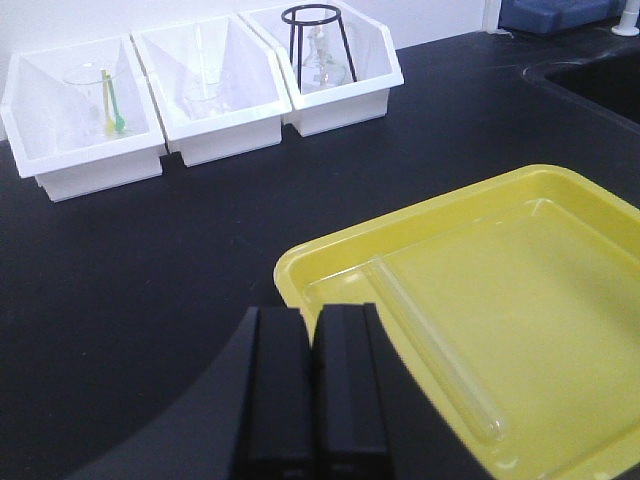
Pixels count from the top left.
Depth estimate for pixel (15, 374), please. Use cm. Roughly is fine. Write numbers in words.
=> Forty centimetres.
How distant is pixel (71, 246) from pixel (15, 374), in cm? Roughly is fine. Write numbers in words.
=> Fifteen centimetres.
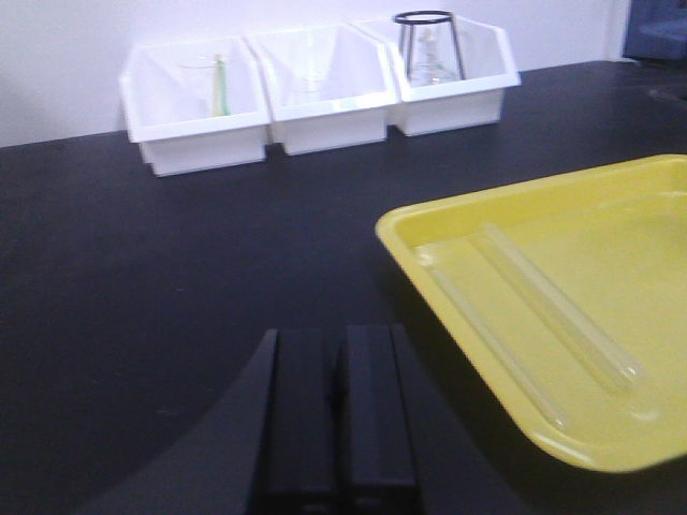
Depth estimate for pixel (618, 259), please. Use cm. Roughly is fine. Write numbers in words.
=> Forty-two centimetres.
How distant is pixel (597, 144) from pixel (319, 441), in cm? Roughly is fine. Write numbers in words.
=> Sixty-four centimetres.
